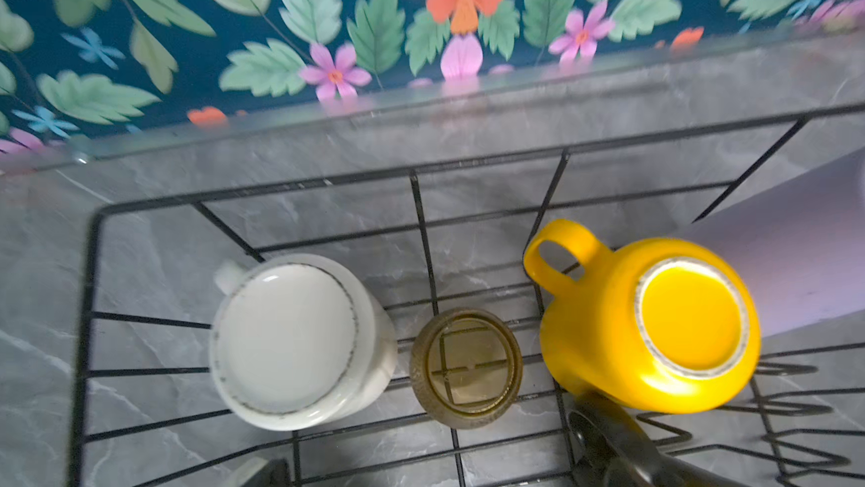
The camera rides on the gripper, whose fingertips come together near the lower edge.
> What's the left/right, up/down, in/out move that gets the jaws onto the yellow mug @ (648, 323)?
That's 9.1 cm to the right, 0.8 cm up and 6.4 cm forward.
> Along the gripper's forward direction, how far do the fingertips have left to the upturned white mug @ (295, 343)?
7.3 cm forward.
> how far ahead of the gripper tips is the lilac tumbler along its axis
7.6 cm.
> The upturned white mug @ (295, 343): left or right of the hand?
Looks like left.
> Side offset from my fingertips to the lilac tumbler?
Looks like 16.5 cm to the right.
